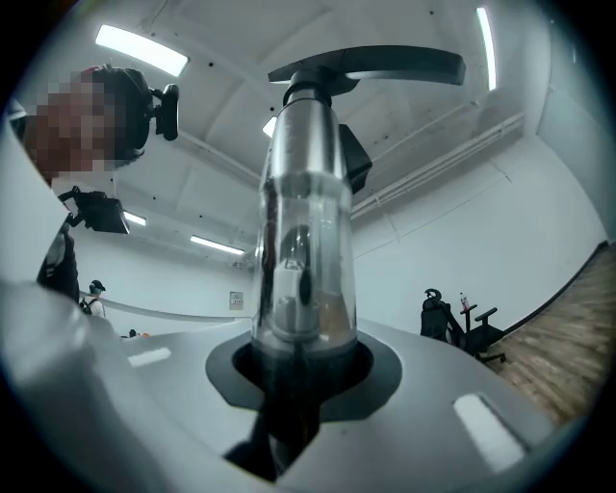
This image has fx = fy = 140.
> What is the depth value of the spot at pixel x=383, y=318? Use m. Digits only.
2.12
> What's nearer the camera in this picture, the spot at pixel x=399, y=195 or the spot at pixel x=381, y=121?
spot at pixel x=381, y=121
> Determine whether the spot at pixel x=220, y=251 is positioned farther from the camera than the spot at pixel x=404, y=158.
yep
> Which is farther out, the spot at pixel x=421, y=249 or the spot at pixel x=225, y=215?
spot at pixel x=225, y=215
